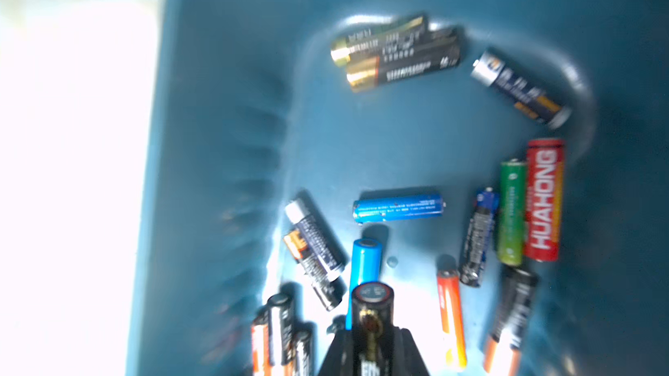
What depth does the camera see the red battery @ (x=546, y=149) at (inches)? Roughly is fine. 4 inches.
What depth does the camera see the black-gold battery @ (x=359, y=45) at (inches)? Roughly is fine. 5 inches.
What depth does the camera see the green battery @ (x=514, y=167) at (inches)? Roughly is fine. 5 inches.
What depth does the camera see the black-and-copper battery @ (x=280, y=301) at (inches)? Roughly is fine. 6 inches.
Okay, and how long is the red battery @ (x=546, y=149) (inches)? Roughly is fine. 2 inches.
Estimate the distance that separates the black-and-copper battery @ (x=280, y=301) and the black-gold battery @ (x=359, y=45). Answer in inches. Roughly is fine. 5 inches.
